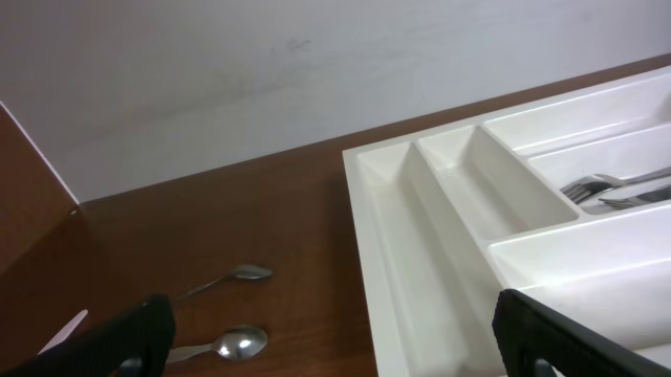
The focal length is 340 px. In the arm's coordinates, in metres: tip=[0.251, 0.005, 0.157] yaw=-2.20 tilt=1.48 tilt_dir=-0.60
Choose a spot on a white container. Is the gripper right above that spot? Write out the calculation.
White container: at (420, 241)
Going straight down, the gripper lands: below the image
Gap right in the image ≈ 0.047 m
Gap up in the image ≈ 0.210 m
Image right, in the arm's axes = (cos(yaw), sin(yaw)) = (cos(-2.20), sin(-2.20)) = (-0.589, -0.808)
Image up, in the arm's axes = (-sin(yaw), cos(yaw)) = (0.808, -0.589)
Move = gap right × image right + gap up × image up = 0.047 × (-0.589, -0.808) + 0.210 × (0.808, -0.589) = (0.142, -0.162) m
Target = tip + move = (0.251, 0.005) + (0.142, -0.162) = (0.393, -0.157) m
Distance to move = √(0.142² + (-0.162)²) = 0.215 m
Lined up (within 0.02 m)? 0.215 ≥ 0.02, so no
